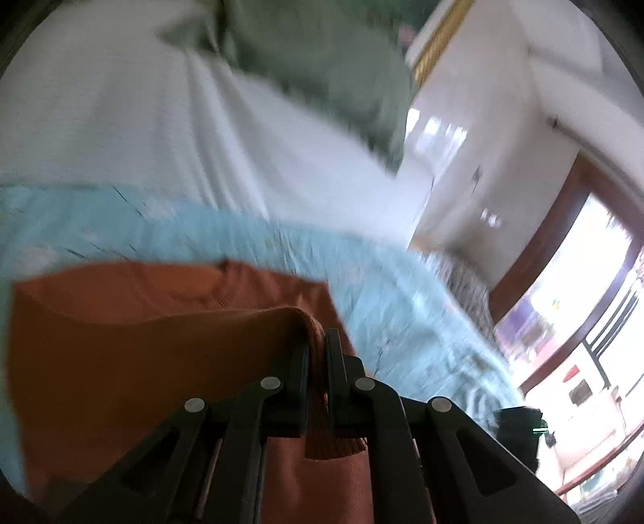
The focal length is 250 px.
Q: Need the closer of the point at (303,170) and the point at (185,251) to the camera.
A: the point at (185,251)
Q: Need the closer of the point at (195,80) and the point at (364,322) to the camera.
A: the point at (195,80)
Q: Need the closer of the point at (262,131) and the point at (293,170) to the camera.
A: the point at (262,131)
Q: What is the depth value of the point at (443,240) (cm)?
A: 154.6 centimeters
Q: For the log: distance between the point at (303,170) and the point at (293,170) (cm)?
A: 2.7 centimeters
Q: Q: distance between the point at (364,322) and the point at (443,240) (cm)?
A: 137.0 centimeters
